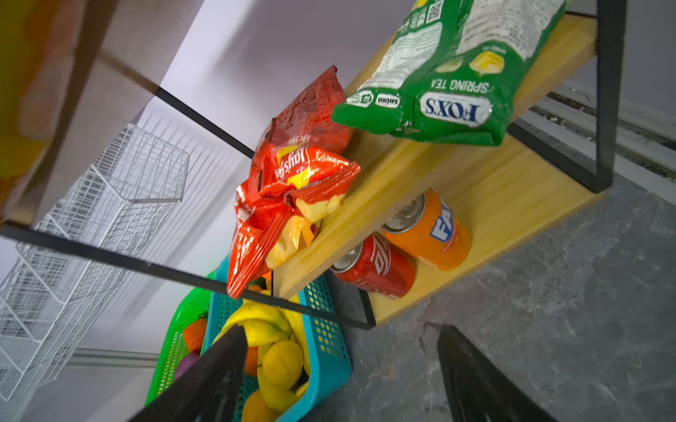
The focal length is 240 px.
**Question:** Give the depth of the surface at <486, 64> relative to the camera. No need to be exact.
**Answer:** about 129 mm

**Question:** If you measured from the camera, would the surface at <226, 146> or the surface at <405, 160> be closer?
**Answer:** the surface at <405, 160>

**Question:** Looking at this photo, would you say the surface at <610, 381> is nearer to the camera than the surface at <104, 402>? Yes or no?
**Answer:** yes

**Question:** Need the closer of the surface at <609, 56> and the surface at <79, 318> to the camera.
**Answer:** the surface at <609, 56>

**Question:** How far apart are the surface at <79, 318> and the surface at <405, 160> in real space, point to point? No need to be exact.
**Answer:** about 560 mm

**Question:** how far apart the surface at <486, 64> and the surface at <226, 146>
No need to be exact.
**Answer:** about 422 mm

